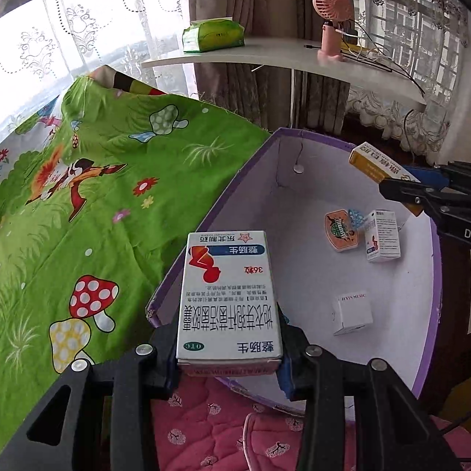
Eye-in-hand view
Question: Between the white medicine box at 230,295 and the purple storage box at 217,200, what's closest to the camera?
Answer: I'd say the white medicine box.

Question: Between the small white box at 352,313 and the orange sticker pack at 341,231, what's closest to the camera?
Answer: I'd say the small white box.

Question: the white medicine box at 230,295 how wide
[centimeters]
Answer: About 4.0 cm, judging by the image.

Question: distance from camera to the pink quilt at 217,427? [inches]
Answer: About 6.3 in from the camera.

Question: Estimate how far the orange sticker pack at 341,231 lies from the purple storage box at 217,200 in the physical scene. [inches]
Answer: It comes to 7.7 in.

